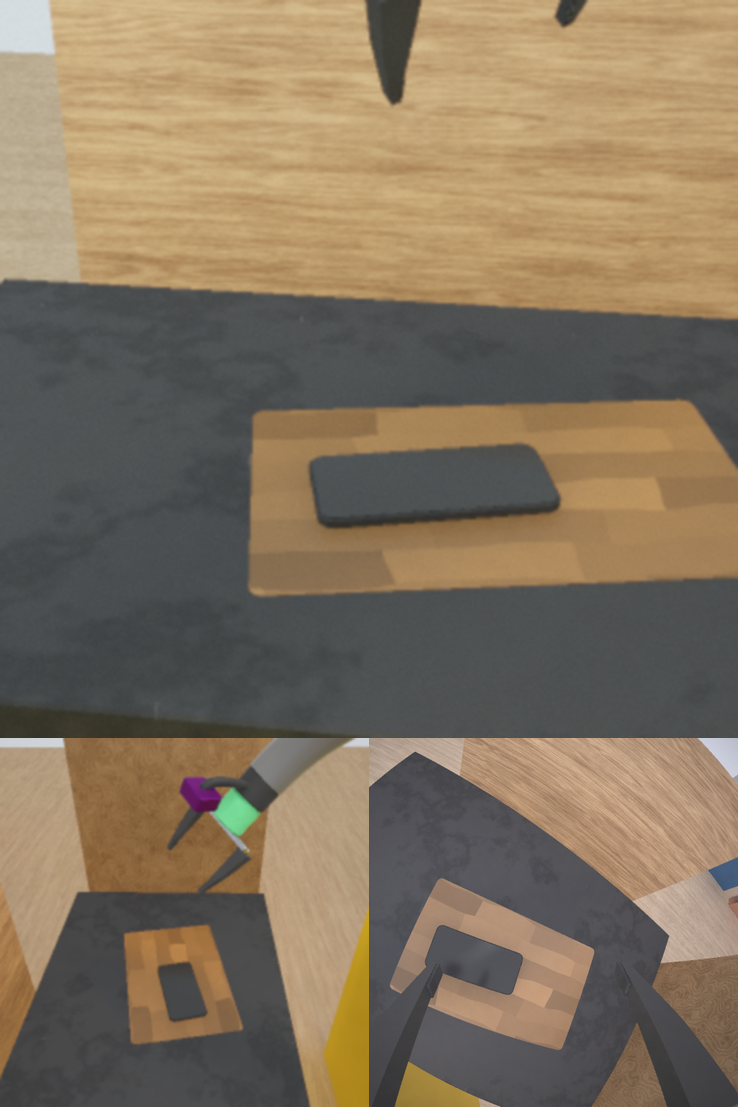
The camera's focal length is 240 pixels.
I'd like the distance from the camera to the phone located at [474, 960]. Tell me briefly.
About 37.3cm from the camera.

What's the camera depth reading for the spot at pixel [387, 915]? Tell me briefly.
Maybe 33.4cm.

Is the spot at pixel [566, 872] farther from the camera than the spot at pixel [389, 749]?
nope

I need to know: is the spot at pixel [537, 932] over 20cm from the camera?
yep

